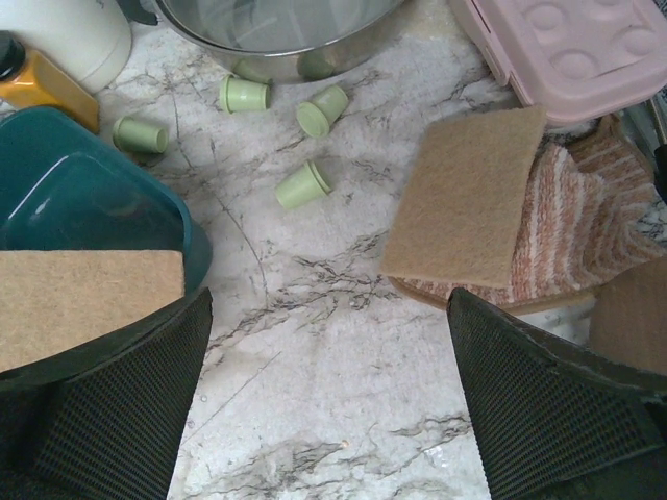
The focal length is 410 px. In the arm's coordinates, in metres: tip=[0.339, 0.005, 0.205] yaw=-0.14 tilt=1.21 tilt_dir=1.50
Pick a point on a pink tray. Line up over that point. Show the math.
Pink tray: pixel (587, 59)
Spot straight below the gripper: (370, 351)
Offset right in the picture ~ 0.171 m
Offset up in the picture ~ 0.199 m
Picture right, in the arm's axes = (cos(yaw), sin(yaw)) = (cos(-0.14), sin(-0.14)) = (0.990, -0.140)
Picture up, in the arm's axes = (-sin(yaw), cos(yaw)) = (0.140, 0.990)
Move = offset right * picture right + offset up * picture up = 0.171 * (0.990, -0.140) + 0.199 * (0.140, 0.990) = (0.197, 0.173) m
Goal = tip + move = (0.339, 0.005) + (0.197, 0.173) = (0.536, 0.178) m
Length of the move = sqrt(0.197**2 + 0.173**2) = 0.262 m
Lined up to begin with (within 0.02 m)? 0.262 >= 0.02, so no
